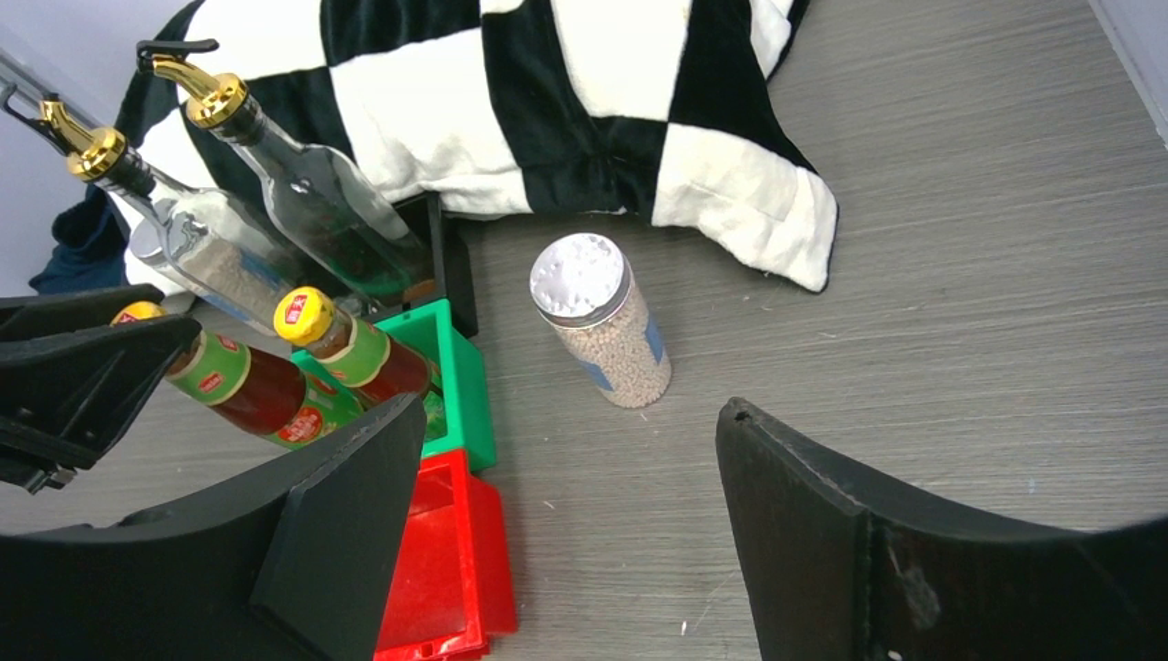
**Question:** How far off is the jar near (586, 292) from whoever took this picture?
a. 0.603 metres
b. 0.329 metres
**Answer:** b

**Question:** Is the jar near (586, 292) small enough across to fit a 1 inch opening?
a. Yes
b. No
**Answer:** b

